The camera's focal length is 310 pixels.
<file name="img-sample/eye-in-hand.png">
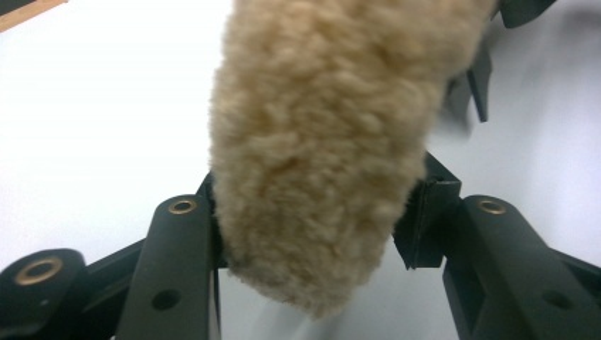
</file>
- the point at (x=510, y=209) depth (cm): 7.4
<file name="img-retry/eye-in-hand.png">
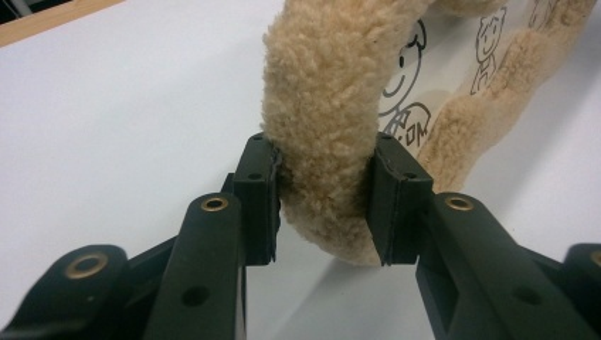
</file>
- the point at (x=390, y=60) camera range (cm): 8.6
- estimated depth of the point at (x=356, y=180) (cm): 9.6
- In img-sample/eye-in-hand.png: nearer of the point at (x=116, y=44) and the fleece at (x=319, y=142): fleece at (x=319, y=142)
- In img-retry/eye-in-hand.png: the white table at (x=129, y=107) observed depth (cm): 22.2
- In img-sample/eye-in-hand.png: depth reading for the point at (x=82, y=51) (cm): 25.2
